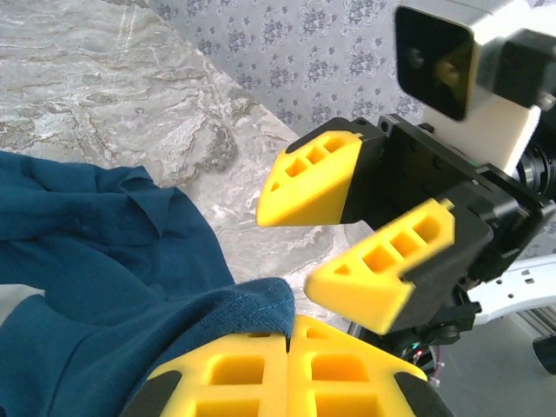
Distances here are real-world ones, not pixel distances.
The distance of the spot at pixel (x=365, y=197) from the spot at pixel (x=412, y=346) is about 36 centimeters.
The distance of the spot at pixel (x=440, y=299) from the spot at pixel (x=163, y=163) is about 41 centimeters.
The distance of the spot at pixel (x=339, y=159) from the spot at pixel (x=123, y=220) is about 27 centimeters.
